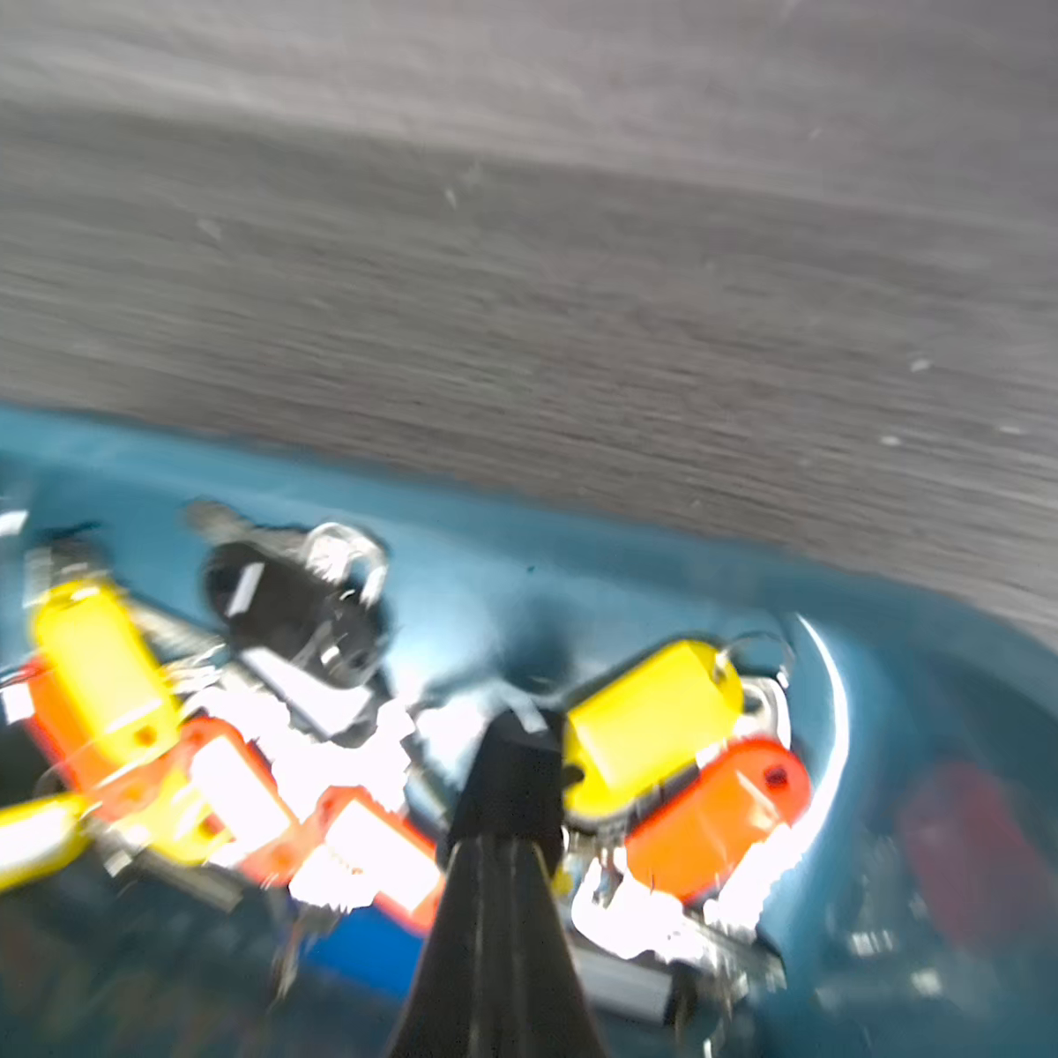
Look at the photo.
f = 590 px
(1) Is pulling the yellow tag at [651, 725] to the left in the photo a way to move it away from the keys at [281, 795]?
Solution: no
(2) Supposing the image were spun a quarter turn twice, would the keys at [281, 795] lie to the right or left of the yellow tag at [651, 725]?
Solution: right
